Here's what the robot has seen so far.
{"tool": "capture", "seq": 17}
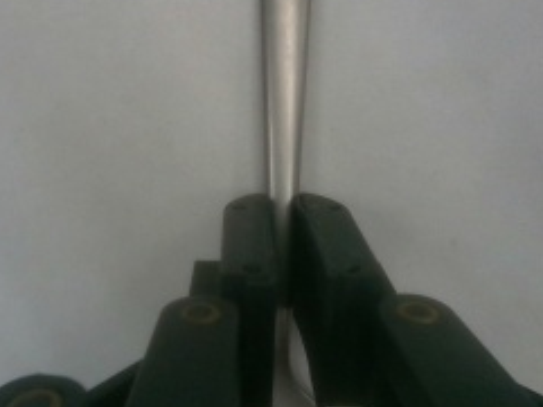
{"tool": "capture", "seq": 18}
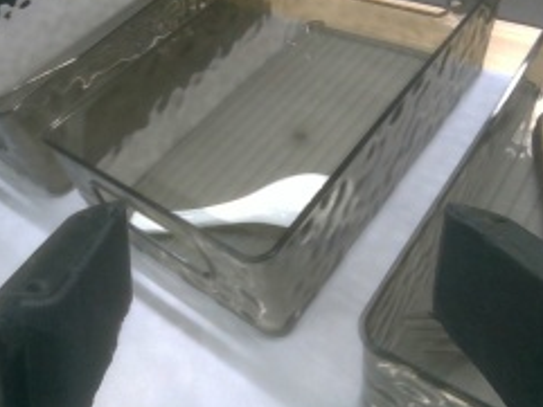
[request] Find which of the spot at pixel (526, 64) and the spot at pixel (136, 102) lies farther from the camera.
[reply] the spot at pixel (136, 102)
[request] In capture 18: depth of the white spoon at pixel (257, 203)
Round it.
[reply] 29cm
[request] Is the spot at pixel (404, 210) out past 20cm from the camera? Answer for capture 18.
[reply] yes
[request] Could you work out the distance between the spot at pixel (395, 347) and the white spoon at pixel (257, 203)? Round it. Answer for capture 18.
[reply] 11cm
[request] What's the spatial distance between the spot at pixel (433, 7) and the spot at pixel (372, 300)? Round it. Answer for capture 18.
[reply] 27cm
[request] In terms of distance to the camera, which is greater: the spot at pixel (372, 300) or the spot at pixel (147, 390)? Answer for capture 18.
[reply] the spot at pixel (147, 390)
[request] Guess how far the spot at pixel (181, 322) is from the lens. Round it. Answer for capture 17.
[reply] 7cm
